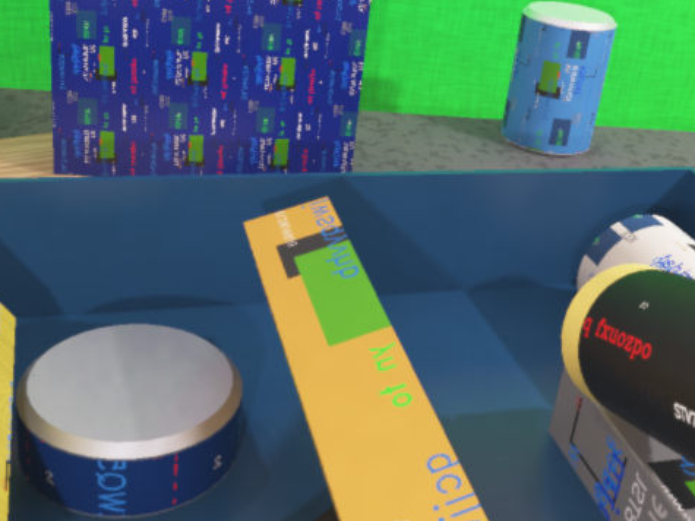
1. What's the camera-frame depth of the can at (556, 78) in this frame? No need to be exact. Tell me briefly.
About 716 mm from the camera.
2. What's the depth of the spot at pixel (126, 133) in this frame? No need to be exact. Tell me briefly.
About 615 mm from the camera.
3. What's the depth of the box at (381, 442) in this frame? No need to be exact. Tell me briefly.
About 294 mm from the camera.
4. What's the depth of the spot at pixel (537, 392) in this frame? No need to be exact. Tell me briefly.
About 455 mm from the camera.
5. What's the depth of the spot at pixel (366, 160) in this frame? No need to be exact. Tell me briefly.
About 704 mm from the camera.
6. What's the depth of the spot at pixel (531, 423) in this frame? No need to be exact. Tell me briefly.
About 434 mm from the camera.
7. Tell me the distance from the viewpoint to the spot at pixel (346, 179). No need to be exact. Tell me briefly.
Maybe 481 mm.
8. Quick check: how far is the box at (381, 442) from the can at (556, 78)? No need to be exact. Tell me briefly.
489 mm or so.
